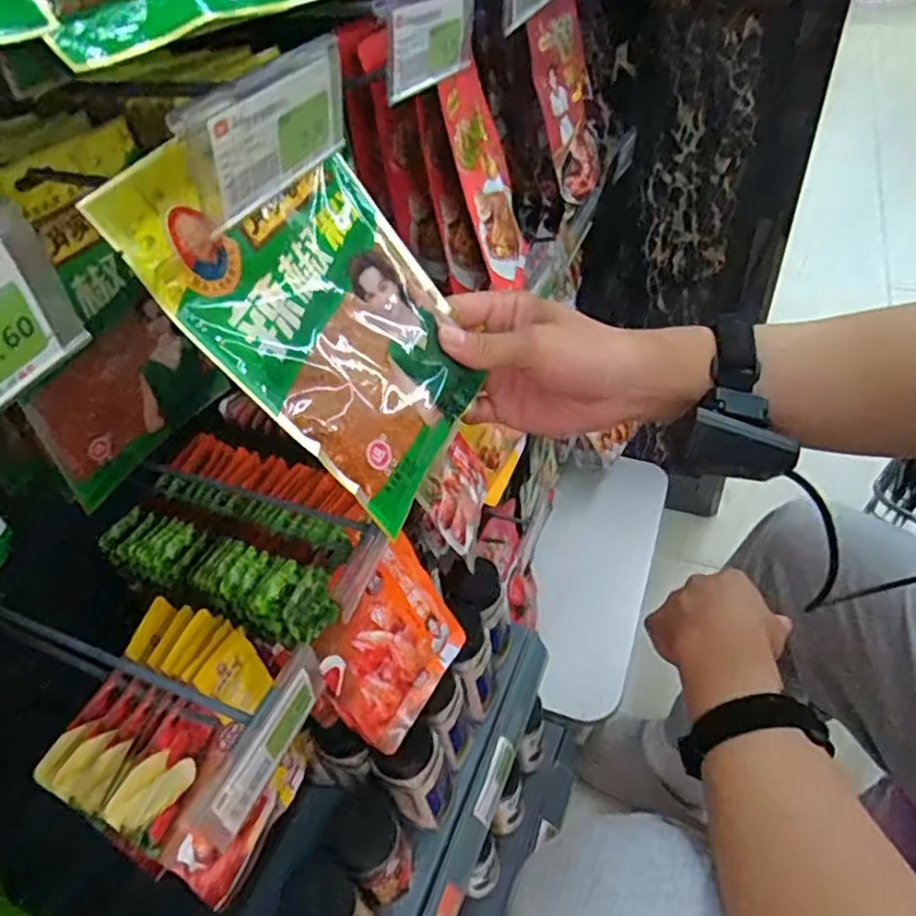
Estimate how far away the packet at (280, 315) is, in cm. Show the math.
Opposite edges: (104, 184), (398, 534)
True size ≈ 22.7 cm
Size in the image = √((398 - 104)² + (534 - 184)²) = 457 px
Focal length ≈ 660 px
Depth = focal length × true size / size in the image = 660 × 22.7 / 457 = 32.8 cm
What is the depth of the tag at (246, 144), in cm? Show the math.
Opposite edges: (191, 174), (342, 94)
True size ≈ 6.8 cm
Size in the image = √((342 - 191)² + (174 - 94)²) = 171 px
Depth = focal length × true size / size in the image = 660 × 6.8 / 171 = 26.2 cm
